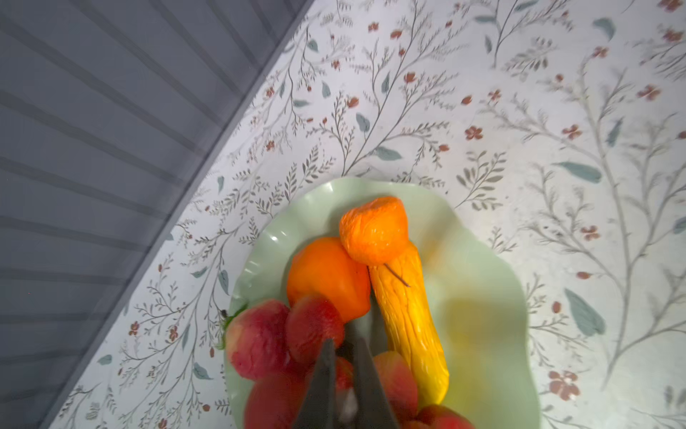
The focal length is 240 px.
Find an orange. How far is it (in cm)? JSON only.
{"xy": [372, 228], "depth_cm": 16.2}
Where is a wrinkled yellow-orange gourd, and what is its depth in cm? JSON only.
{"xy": [403, 304], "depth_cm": 17.9}
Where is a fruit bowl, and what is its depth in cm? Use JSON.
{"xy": [475, 294], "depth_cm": 17.3}
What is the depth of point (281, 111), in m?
0.352
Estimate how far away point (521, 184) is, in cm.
22.0
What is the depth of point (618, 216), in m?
0.190
